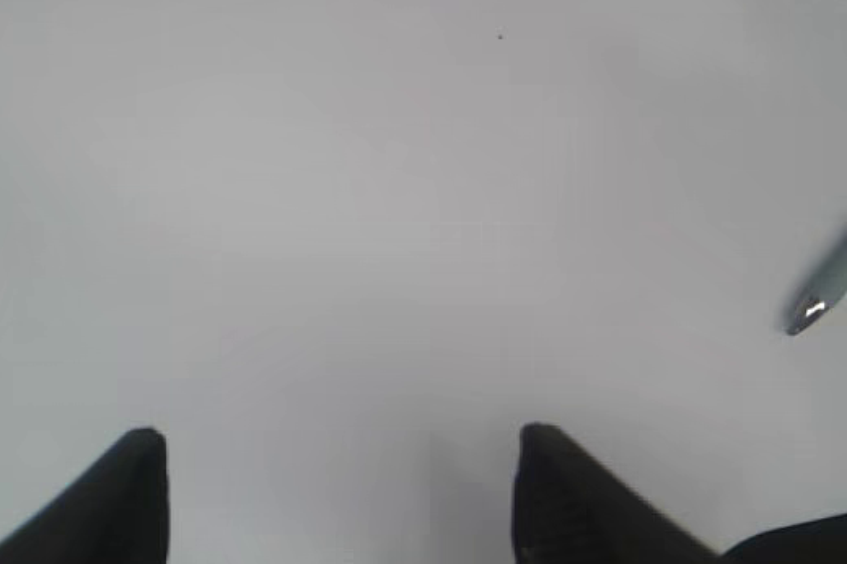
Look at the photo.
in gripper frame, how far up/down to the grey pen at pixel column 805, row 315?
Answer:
Go 54 millimetres down.
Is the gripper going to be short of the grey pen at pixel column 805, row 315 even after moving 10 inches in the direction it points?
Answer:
nope
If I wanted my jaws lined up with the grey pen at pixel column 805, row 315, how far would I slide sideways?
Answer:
Just about 181 millimetres to the right.
